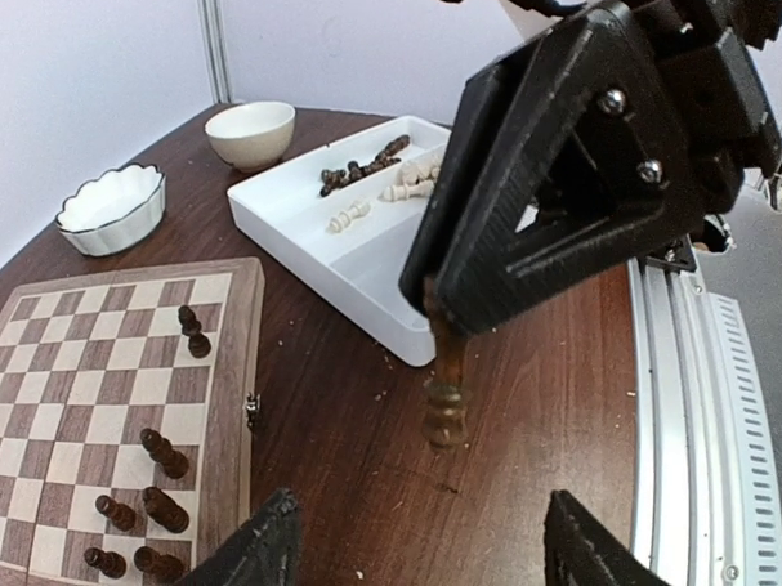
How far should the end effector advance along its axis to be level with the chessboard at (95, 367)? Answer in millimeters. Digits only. 148
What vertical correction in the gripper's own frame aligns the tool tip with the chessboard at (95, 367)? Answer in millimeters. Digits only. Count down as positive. 74
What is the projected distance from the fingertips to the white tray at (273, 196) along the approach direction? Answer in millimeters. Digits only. 382
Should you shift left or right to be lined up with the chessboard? left
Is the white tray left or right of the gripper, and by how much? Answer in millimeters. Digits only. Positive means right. -162
